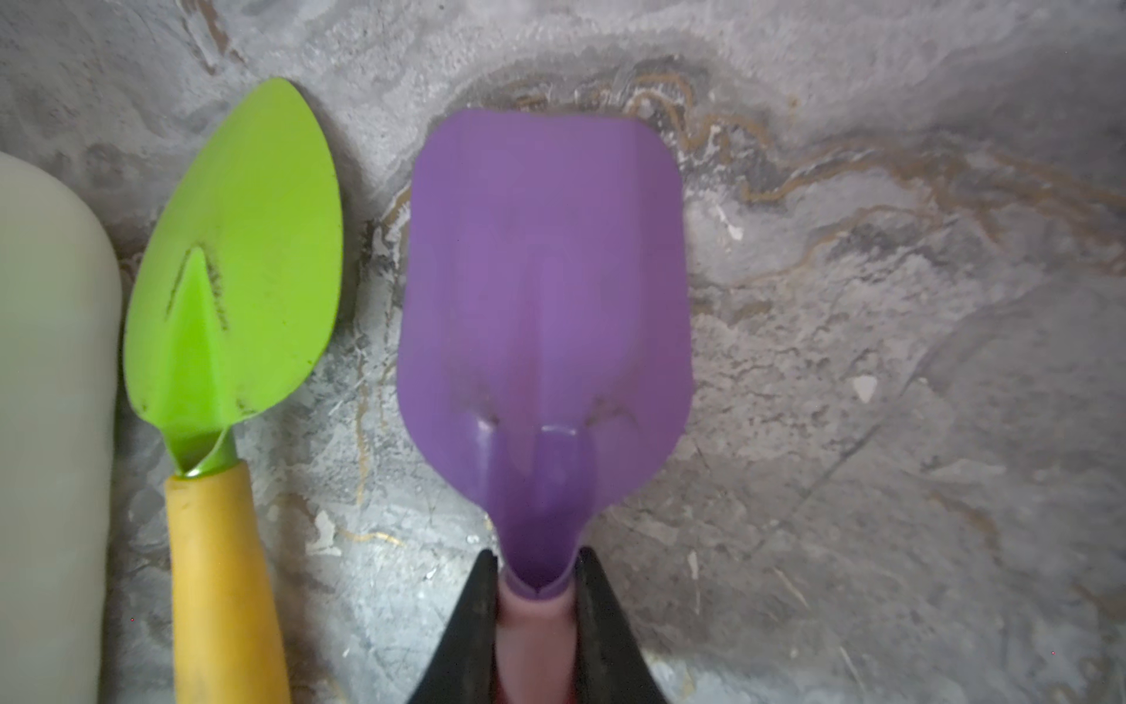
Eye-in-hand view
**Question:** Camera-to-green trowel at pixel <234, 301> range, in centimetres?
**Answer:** 10.0

